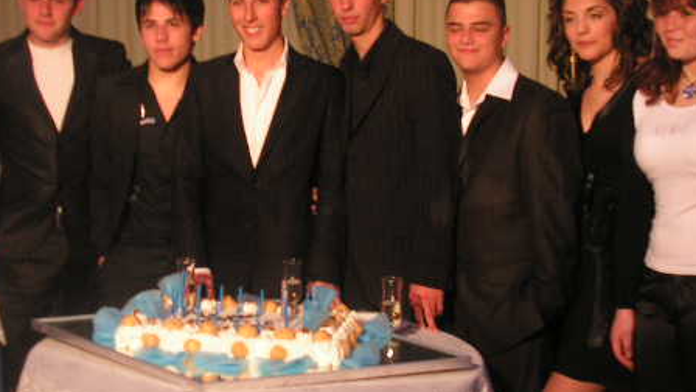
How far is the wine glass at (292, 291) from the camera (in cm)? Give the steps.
Endpoints: (291, 258), (291, 325)
Physical size ≈ 16.3 cm
Size in pixels = 325 − 258 = 67 px
Focal length ≈ 1380 px
Depth = focal length × physical size ÷ size in pixels = 1380 × 16.3 ÷ 67 = 335.7 cm
